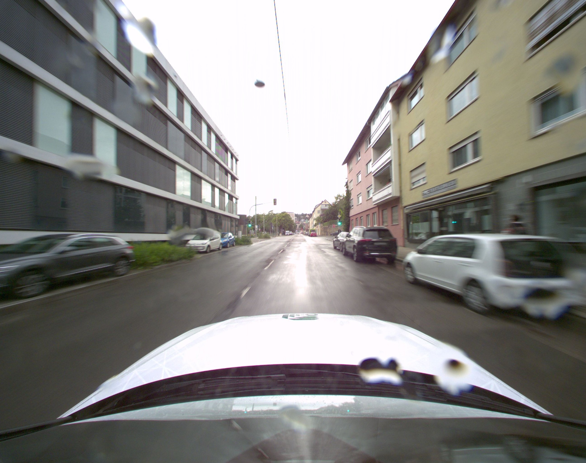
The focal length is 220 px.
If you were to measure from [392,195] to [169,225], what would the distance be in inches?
751

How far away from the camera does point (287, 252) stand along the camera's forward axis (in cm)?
1517

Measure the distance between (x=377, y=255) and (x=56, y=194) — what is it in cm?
1557

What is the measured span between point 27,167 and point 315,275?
13.1 metres

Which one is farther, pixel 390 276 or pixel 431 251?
pixel 390 276

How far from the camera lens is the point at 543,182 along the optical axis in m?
6.85

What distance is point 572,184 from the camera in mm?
7362

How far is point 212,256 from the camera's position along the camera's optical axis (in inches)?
559

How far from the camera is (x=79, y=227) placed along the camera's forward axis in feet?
38.1

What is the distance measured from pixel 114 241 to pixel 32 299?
303 cm

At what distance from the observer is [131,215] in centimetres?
1503

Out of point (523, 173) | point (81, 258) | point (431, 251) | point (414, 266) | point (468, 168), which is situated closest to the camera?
point (431, 251)

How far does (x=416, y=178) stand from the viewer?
14.7m

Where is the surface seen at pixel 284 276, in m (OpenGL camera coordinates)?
(-0.43, -1.53, -7.38)

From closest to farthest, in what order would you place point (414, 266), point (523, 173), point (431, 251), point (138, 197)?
point (431, 251) → point (414, 266) → point (523, 173) → point (138, 197)

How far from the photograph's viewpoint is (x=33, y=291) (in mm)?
5521

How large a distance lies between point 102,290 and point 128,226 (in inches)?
435

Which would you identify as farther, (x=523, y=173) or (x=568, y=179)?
(x=523, y=173)

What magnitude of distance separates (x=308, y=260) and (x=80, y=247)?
862 cm

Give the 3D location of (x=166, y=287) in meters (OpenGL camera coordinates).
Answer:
(-3.65, -1.57, -6.12)

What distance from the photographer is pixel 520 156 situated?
25.4 feet

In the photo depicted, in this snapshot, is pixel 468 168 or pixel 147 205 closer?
pixel 468 168

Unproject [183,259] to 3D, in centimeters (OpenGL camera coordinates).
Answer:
(-629, -162, -1217)
